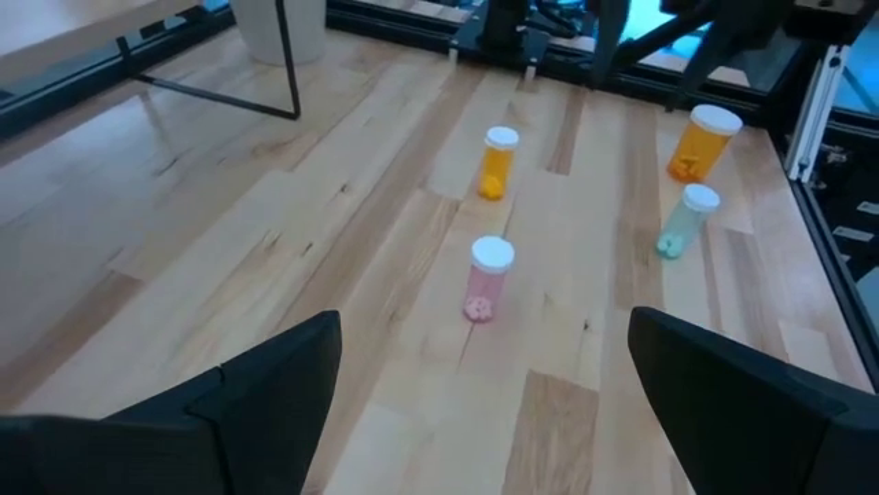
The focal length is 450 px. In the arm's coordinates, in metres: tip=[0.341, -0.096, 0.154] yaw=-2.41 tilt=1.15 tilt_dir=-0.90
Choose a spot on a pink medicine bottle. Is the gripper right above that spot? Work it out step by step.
Pink medicine bottle: pixel (492, 253)
Going straight down, the gripper lands: below the picture
Gap right in the picture: about 0.033 m
Gap up in the picture: about 0.129 m
Picture right, in the arm's axes = (cos(yaw), sin(yaw)) = (cos(-2.41), sin(-2.41)) = (-0.744, -0.668)
Picture up, in the arm's axes = (-sin(yaw), cos(yaw)) = (0.668, -0.744)
Move = gap right * picture right + gap up * picture up = 0.033 * (-0.744, -0.668) + 0.129 * (0.668, -0.744) = (0.062, -0.118) m
Goal = tip + move = (0.341, -0.096) + (0.062, -0.118) = (0.403, -0.214) m
Length of the move = sqrt(0.062^2 + (-0.118)^2) = 0.133 m
Lined up (within 0.02 m)? 0.133 >= 0.02, so no
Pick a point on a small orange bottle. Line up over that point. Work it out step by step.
Small orange bottle: pixel (501, 138)
Going straight down, the gripper lands: below the picture
Gap right in the picture: about 0.051 m
Gap up in the picture: about 0.263 m
Picture right, in the arm's axes = (cos(yaw), sin(yaw)) = (cos(-2.41), sin(-2.41)) = (-0.744, -0.668)
Picture up, in the arm's axes = (-sin(yaw), cos(yaw)) = (0.668, -0.744)
Move = gap right * picture right + gap up * picture up = 0.051 * (-0.744, -0.668) + 0.263 * (0.668, -0.744) = (0.138, -0.230) m
Goal = tip + move = (0.341, -0.096) + (0.138, -0.230) = (0.479, -0.326) m
Length of the move = sqrt(0.138^2 + (-0.230)^2) = 0.268 m
Lined up before moving (within 0.02 m)? 0.268 >= 0.02, so no
